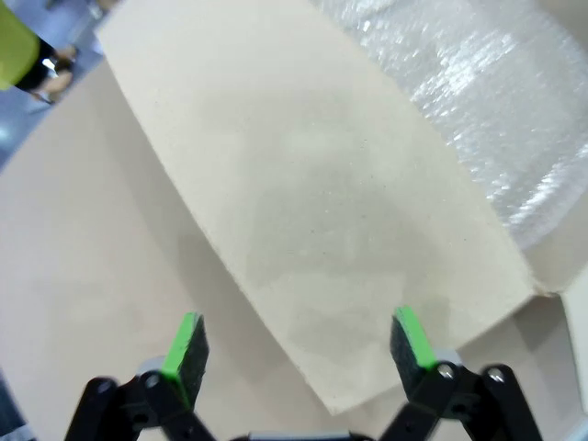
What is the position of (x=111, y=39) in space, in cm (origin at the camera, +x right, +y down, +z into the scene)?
(-14.3, -14.6, 20.5)

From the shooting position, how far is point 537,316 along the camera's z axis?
21.6cm

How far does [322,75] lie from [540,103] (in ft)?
0.712

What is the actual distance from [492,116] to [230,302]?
25.9 centimetres

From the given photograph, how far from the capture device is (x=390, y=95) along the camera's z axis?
0.485ft

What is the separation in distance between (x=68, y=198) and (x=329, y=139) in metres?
0.267

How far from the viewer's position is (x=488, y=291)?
138 mm

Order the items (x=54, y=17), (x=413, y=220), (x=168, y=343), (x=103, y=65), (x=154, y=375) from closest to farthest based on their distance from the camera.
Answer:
1. (x=154, y=375)
2. (x=413, y=220)
3. (x=168, y=343)
4. (x=103, y=65)
5. (x=54, y=17)

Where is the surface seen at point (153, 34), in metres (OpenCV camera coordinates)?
(-0.097, -0.133, 0.191)

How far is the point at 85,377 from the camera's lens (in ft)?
0.842

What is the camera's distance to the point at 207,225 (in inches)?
7.12

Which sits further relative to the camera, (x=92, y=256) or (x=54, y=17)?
(x=54, y=17)

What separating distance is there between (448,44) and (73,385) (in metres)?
0.481

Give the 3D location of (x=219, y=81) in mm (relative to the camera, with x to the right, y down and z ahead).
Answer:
(-43, -83, 176)

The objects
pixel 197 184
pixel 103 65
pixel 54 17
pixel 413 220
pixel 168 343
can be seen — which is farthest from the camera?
pixel 54 17

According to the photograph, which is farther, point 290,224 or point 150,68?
point 150,68

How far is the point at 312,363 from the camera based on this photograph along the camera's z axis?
0.547 feet

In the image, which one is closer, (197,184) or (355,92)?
(355,92)

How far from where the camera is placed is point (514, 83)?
22.8 centimetres

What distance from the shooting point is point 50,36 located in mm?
1333

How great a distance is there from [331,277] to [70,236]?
259mm

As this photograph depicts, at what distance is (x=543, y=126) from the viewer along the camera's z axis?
221mm

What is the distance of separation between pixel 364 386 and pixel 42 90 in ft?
5.829
